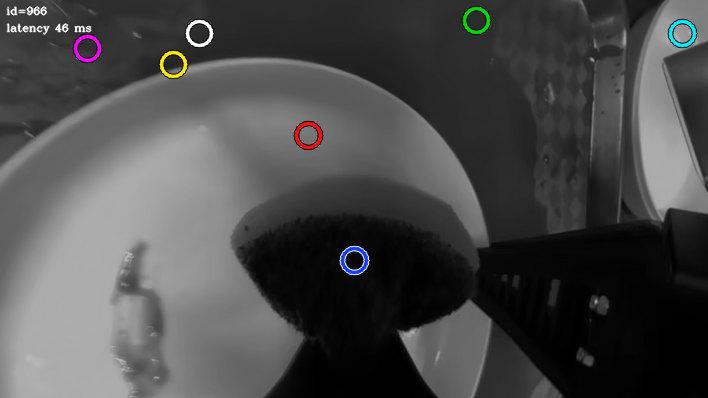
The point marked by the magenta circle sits 100 mm from the camera.
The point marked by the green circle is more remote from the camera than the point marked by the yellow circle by 66 mm.
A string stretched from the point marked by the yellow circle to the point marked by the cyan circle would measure 362 mm.
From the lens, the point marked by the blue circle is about 69 mm away.
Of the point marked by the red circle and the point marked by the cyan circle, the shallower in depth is the point marked by the red circle.
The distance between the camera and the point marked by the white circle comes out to 114 mm.
